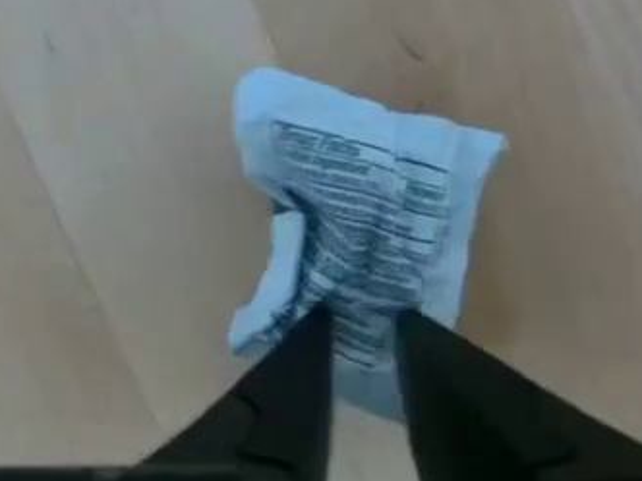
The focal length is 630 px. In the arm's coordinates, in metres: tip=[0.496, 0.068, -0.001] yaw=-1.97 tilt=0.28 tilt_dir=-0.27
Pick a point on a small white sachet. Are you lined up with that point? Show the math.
Small white sachet: pixel (360, 226)
Going straight down, the gripper lands at: (360, 331)
Offset right in the picture ≈ -0.001 m
Offset up in the picture ≈ 0.019 m
Picture right, in the arm's axes = (cos(yaw), sin(yaw)) = (cos(-1.97), sin(-1.97)) = (-0.389, -0.921)
Picture up, in the arm's axes = (-sin(yaw), cos(yaw)) = (0.921, -0.389)
Move = offset right × picture right + offset up × picture up = -0.001 × (-0.389, -0.921) + 0.019 × (0.921, -0.389) = (0.018, -0.006) m
New position = tip + move = (0.496, 0.068) + (0.018, -0.006) = (0.514, 0.062) m
Distance to move = √(0.018² + (-0.006)²) = 0.019 m
Lined up (within 0.02 m)? 0.019 < 0.02, so yes
